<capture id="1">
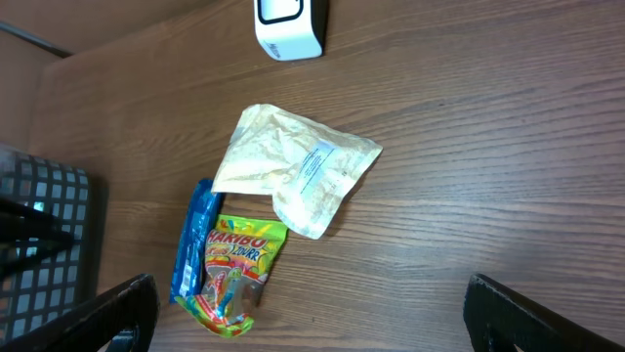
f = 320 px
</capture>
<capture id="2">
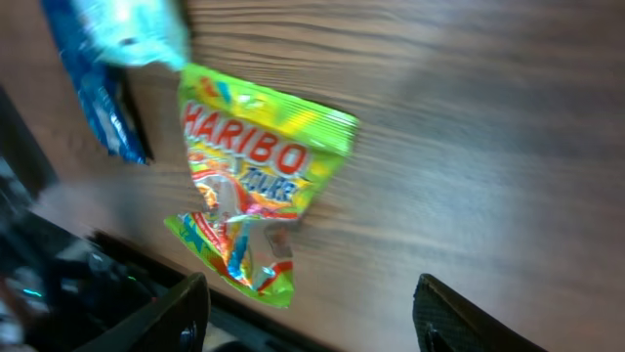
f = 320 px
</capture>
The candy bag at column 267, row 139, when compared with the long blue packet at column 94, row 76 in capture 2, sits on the right.
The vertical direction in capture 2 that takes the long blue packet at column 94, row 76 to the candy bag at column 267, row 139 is down.
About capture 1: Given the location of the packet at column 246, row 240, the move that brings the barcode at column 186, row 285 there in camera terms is 10 cm right, 8 cm up and 4 cm back.
